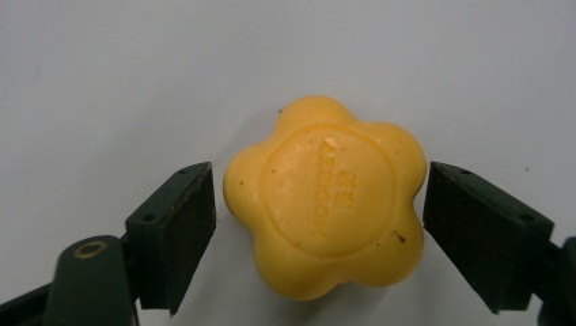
**Question:** In this image, which is closer: the point at (166, 226) or the point at (29, 220)?
**Answer:** The point at (166, 226).

**Question:** Estimate how far the point at (294, 55) lies from the point at (42, 237) in the physical scene. (Unit: cm)
**Answer:** 13.2 cm.

**Question:** The point at (234, 295) from the point at (29, 220), distance (cm)?
**Answer:** 9.2 cm.

**Question:** distance from the point at (420, 110) to the point at (166, 226) (cm)?
**Answer:** 11.1 cm.

**Question:** How much distance separates the camera from the point at (294, 55) (cm)?
**Answer:** 13.6 cm.

**Question:** Estimate the camera's range to the point at (489, 140). (Unit: cm)
**Answer:** 12.2 cm.

